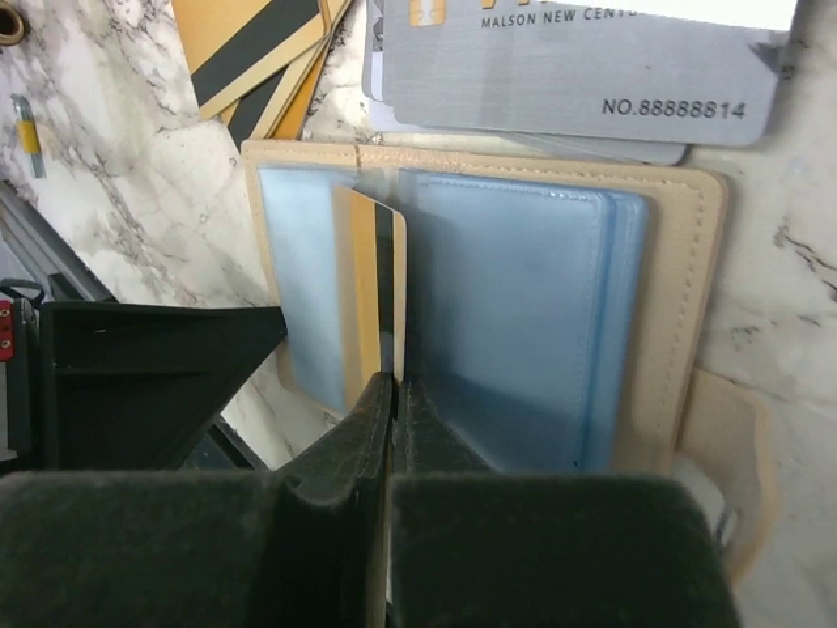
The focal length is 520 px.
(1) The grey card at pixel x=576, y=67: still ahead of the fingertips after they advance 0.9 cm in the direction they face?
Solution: yes
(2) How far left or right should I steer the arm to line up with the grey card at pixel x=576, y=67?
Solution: right by 3.7 cm
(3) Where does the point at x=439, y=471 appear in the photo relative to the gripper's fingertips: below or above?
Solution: below
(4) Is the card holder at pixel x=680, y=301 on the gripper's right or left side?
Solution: right
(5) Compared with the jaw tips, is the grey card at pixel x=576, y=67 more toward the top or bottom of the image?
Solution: top
